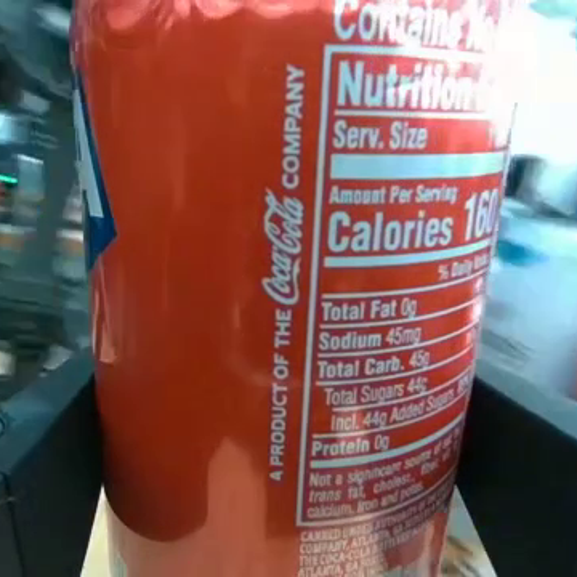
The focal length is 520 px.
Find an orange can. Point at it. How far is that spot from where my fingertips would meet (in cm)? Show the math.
Where the fingertips would meet: pixel (289, 372), depth ~ 10.9 cm
Orange can: pixel (294, 121), depth ~ 5.5 cm
Ahead = object depth - fingertip depth = 5.5 - 10.9 = -5.4 cm
Right of the fingertips ~ -0.5 cm
Down from the fingertips ~ -3.6 cm
Straight-line distance = sqrt(ahead**2 + right**2 + down**2) = sqrt((-5.4)**2 + (-0.5)**2 + (-3.6)**2) = 6.5 cm
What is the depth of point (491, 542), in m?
0.085
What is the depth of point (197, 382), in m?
0.066
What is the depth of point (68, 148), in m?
0.592
